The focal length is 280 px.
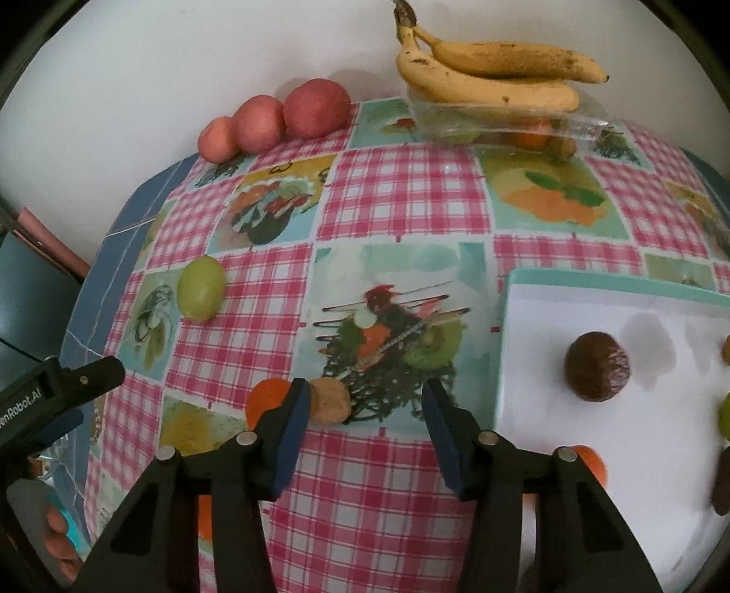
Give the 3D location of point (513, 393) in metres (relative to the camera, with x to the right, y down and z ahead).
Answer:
(0.076, 0.041, 0.124)

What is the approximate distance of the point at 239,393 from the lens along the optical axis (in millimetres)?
166

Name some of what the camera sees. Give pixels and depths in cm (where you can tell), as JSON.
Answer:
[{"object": "clear plastic box", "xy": [502, 123]}, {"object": "tan fruit", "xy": [330, 402], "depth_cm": 13.0}, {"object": "white tray", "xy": [593, 319], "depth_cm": 12.2}, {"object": "brown fruit", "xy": [598, 372], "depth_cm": 9.2}, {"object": "orange fruit", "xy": [269, 399], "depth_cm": 12.8}]

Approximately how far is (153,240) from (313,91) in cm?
27.0

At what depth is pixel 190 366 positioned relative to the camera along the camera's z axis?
0.186 meters

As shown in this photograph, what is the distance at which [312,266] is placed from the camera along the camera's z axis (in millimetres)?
189

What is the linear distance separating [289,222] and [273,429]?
17.4cm

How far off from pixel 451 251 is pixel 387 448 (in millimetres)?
120

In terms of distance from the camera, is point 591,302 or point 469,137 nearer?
point 591,302

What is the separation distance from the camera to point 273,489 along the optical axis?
0.062 m

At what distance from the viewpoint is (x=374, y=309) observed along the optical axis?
6.53 inches

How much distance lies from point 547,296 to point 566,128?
153mm

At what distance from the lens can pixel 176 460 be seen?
61 millimetres

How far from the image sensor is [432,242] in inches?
6.67

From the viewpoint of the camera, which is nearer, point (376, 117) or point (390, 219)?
point (390, 219)

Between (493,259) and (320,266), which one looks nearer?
(493,259)

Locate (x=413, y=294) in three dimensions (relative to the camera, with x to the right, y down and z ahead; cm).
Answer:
(2.9, -1.1, 16.2)

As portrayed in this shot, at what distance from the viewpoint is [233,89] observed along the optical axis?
28.1cm
